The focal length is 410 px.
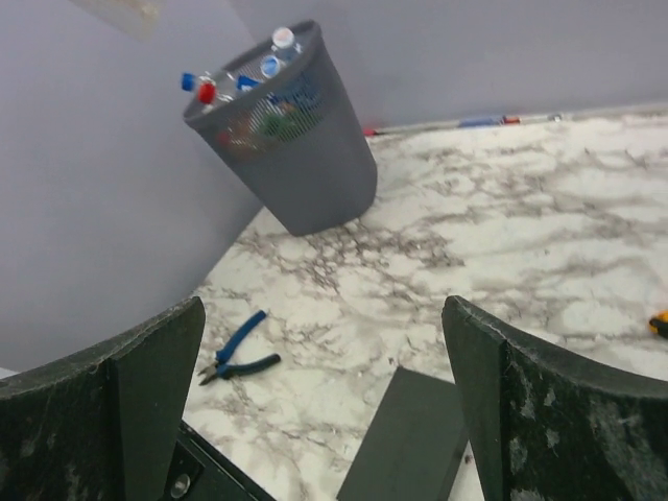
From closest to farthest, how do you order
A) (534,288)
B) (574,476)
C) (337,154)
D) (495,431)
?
1. (574,476)
2. (495,431)
3. (534,288)
4. (337,154)

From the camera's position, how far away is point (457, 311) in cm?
12.9

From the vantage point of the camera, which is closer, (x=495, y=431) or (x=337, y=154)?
(x=495, y=431)

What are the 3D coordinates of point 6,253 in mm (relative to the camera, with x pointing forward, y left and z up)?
(676, 553, 1)

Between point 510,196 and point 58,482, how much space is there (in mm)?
643

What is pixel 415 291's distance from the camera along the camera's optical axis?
1.920ft

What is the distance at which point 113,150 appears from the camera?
2.533ft

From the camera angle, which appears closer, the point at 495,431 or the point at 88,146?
the point at 495,431

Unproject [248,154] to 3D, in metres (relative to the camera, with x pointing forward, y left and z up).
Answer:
(0.667, 0.144, 0.161)

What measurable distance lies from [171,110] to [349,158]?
41.0cm

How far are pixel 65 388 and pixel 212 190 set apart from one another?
90.0cm

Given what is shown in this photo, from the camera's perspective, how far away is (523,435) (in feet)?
0.275

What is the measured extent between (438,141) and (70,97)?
2.239 feet

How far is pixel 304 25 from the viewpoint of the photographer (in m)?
0.705

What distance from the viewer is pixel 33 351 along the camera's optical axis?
28.46 inches

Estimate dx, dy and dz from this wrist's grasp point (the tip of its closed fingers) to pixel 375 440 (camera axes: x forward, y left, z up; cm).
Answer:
(29.3, -4.7, -18.4)

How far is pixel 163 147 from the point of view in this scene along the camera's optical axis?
0.839m

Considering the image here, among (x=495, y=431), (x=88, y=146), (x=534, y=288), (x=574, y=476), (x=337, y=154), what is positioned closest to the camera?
(x=574, y=476)

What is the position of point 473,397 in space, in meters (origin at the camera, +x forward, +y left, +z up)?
(0.115, -0.038, -0.041)

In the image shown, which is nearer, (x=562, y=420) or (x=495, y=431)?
(x=562, y=420)

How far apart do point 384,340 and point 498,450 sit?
465 mm

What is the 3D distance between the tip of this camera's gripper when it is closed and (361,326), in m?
0.452

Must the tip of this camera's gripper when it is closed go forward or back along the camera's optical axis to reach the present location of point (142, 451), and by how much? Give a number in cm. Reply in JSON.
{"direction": "back", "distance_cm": 4.5}

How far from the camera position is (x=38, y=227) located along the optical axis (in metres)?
0.702

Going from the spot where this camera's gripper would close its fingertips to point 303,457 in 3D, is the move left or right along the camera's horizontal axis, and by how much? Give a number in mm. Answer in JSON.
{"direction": "left", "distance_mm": 36}

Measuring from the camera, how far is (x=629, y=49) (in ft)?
1.907

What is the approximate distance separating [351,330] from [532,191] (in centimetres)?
34.0
